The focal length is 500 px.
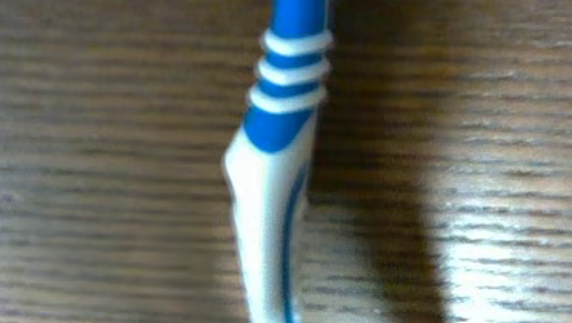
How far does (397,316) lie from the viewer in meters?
0.089

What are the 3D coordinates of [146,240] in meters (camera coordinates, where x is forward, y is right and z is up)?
(0.086, -0.023, -0.014)

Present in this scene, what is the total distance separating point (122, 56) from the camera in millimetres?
74

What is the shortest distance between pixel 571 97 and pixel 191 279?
6.8cm

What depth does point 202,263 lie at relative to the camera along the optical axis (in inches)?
3.43

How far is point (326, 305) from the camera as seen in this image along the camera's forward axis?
8.9 centimetres

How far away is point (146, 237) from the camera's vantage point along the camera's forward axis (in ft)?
0.281

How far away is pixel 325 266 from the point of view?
86 millimetres

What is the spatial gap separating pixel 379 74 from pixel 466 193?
0.081ft

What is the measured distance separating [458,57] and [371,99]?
0.54 inches

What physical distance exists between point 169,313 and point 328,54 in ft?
0.179

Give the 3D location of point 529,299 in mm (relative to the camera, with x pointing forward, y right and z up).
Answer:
(86, 44, -25)

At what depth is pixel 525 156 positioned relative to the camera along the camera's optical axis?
0.075 m

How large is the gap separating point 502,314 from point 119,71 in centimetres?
7.7

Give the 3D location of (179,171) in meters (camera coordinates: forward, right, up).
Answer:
(0.080, -0.017, -0.002)

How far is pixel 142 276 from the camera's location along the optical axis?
0.089 meters

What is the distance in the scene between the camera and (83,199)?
8.3cm
